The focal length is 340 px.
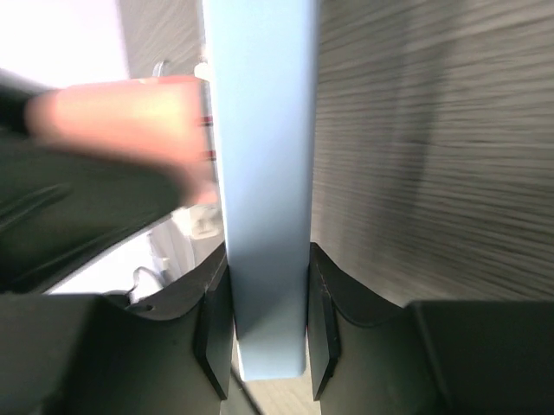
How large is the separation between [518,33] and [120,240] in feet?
0.43

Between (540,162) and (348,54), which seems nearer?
(540,162)

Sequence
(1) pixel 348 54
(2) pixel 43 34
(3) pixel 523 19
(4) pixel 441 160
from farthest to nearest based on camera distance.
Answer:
(2) pixel 43 34
(1) pixel 348 54
(4) pixel 441 160
(3) pixel 523 19

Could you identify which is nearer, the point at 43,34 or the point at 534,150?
the point at 534,150

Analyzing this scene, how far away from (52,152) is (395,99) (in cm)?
11.4

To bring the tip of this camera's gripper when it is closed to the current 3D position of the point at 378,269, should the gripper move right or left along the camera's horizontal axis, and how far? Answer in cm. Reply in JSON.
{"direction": "right", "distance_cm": 4.6}

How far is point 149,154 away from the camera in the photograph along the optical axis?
0.10m

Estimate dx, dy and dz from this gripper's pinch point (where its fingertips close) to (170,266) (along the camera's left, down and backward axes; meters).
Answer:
(0.203, 0.095, -0.493)

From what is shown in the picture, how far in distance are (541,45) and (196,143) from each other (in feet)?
0.31

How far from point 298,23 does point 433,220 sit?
80 millimetres

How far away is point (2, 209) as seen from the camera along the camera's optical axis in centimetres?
10.0

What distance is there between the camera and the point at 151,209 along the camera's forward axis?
110 millimetres

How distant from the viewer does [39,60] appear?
2.231 ft

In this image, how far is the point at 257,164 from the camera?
3.74 inches

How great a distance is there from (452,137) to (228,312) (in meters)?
0.10

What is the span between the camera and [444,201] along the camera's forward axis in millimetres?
114

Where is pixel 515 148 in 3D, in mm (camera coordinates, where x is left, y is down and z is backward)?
(-65, -16, -92)

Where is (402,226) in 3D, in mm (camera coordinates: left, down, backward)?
(-48, 7, -131)

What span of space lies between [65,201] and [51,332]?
8.3 cm

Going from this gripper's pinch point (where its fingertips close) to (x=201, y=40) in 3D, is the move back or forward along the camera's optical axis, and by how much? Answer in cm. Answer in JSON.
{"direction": "forward", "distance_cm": 14.2}

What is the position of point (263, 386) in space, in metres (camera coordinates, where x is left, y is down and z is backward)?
(0.013, 0.159, -0.299)

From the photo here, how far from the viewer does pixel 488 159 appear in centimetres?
9.9

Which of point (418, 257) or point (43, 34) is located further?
point (43, 34)

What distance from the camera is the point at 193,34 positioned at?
30.7 centimetres

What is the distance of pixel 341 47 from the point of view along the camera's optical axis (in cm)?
14.4

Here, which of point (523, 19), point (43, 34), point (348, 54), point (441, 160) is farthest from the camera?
point (43, 34)

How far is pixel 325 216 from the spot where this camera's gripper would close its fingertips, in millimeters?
40
